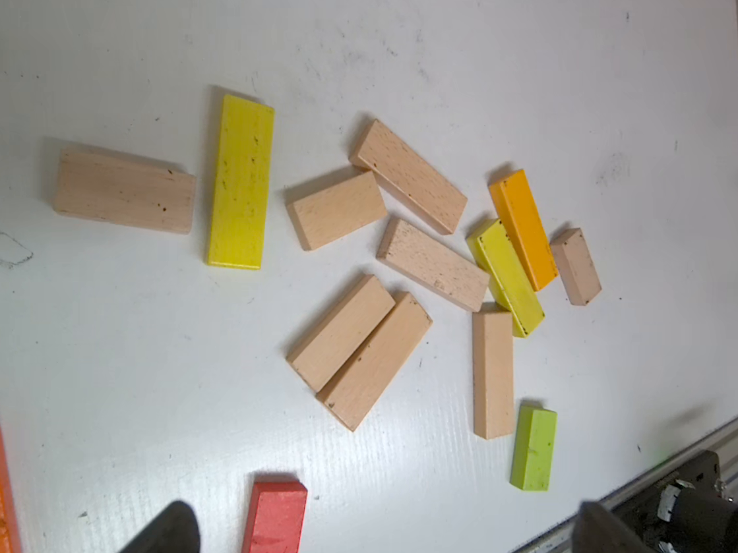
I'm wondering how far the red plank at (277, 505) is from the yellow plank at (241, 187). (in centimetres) About 16.9 cm, straight-line.
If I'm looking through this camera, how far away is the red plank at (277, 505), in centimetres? Its depth is about 25.0 cm.
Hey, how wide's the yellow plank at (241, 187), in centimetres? It's about 2.8 cm across.
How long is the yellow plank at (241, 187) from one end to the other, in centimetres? About 8.7 cm, I think.
